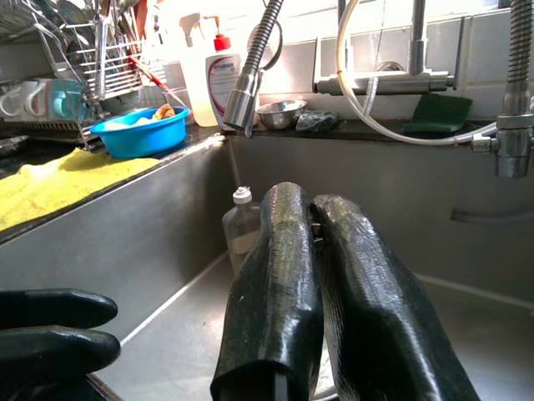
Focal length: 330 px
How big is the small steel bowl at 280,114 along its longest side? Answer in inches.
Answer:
3.0
